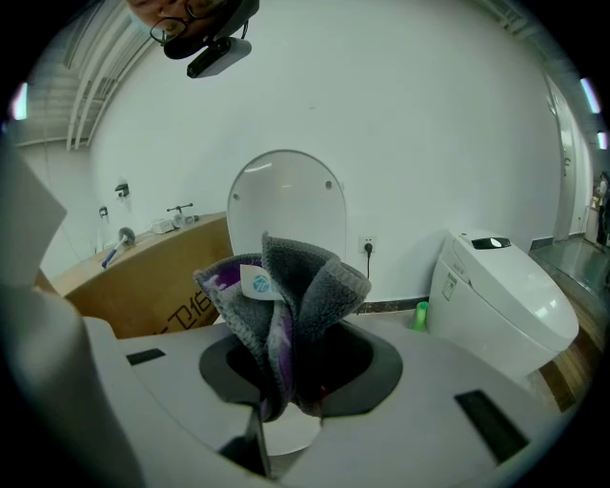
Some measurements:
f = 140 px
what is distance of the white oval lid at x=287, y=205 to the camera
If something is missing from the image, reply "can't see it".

38.4 cm

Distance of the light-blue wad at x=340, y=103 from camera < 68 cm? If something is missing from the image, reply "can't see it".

can't see it

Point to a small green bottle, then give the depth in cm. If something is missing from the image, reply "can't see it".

x=419, y=315, 47.5 cm

